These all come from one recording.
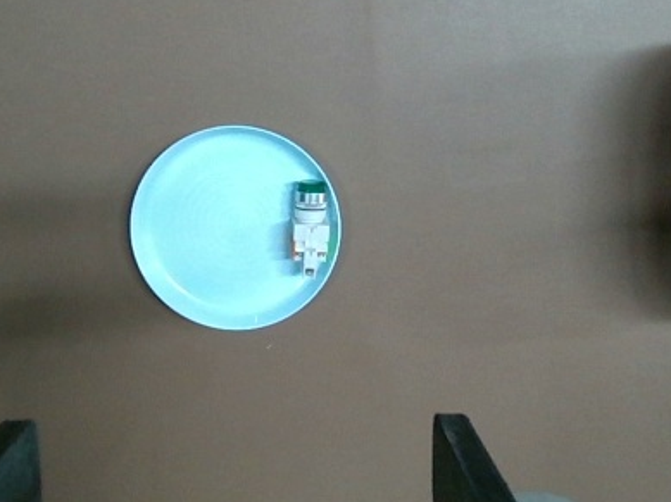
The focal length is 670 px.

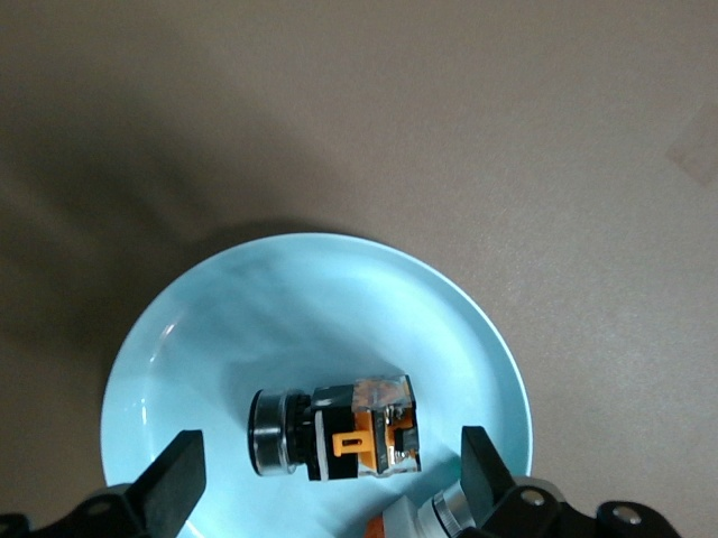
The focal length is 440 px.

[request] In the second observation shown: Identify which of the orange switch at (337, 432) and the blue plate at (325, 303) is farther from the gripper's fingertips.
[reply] the blue plate
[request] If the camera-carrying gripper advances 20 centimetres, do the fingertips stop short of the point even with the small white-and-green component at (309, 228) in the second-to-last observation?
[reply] yes
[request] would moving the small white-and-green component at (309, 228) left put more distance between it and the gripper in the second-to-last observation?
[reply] no
